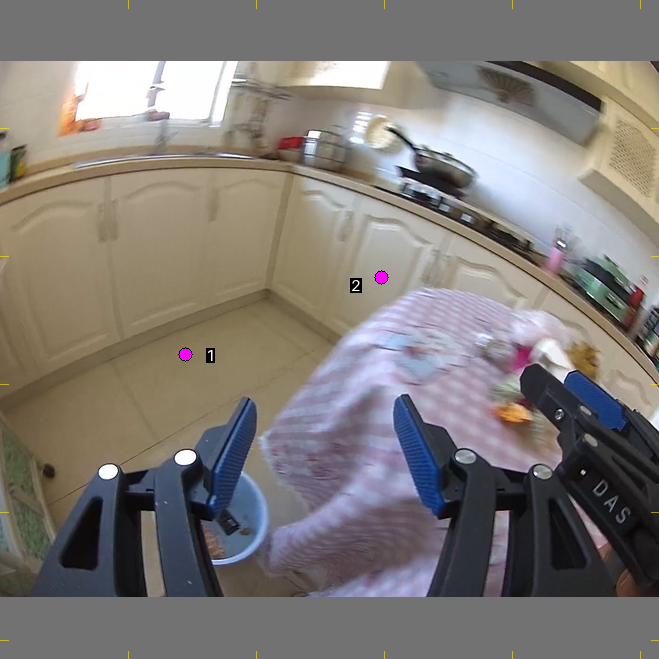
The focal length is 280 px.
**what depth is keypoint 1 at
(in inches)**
Estimated at 44.0 inches.

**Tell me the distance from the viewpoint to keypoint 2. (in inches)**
Looks like 45.7 inches.

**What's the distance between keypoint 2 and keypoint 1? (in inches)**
It comes to 36.1 inches.

